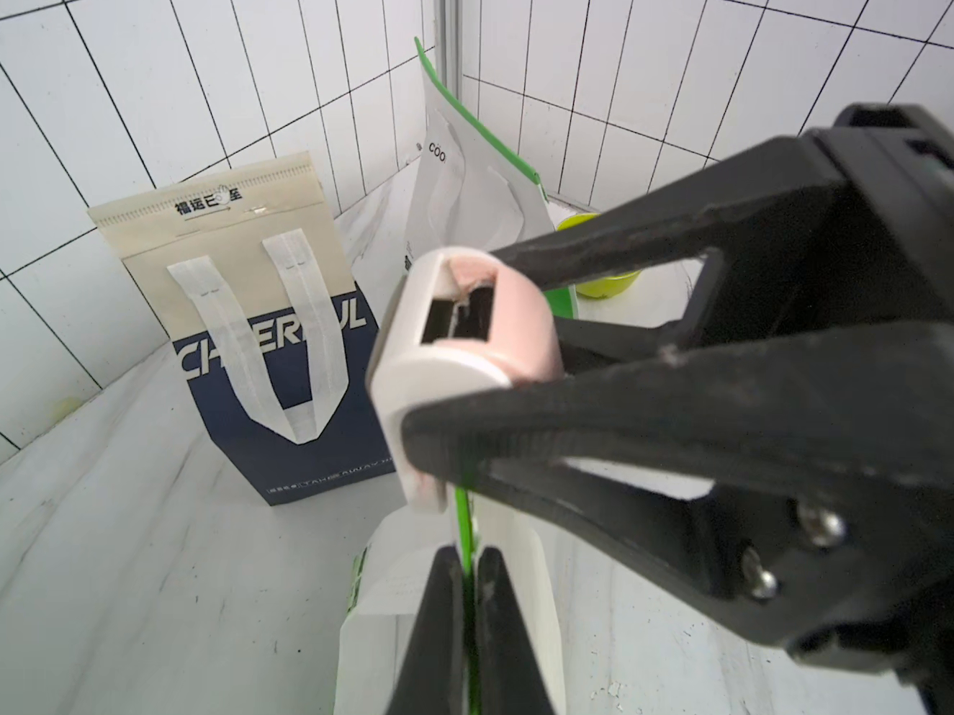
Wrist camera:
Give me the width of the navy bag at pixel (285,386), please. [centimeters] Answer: 12.4
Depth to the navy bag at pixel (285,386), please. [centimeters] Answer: 32.8
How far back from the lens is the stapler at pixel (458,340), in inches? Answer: 3.4
